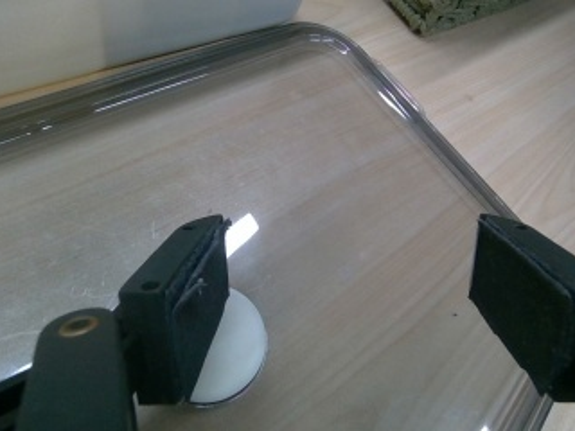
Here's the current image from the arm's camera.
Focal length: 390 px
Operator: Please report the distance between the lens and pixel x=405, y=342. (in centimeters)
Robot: Close to 14.4 cm.
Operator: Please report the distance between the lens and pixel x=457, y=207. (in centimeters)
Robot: Close to 18.2 cm.
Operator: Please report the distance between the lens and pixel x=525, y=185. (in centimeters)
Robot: Close to 20.7 cm.
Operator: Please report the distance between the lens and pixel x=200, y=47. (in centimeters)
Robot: Close to 17.4 cm.
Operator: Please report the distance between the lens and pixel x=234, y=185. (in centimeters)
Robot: Close to 15.2 cm.
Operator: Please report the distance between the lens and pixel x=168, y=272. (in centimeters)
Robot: Close to 7.2 cm.
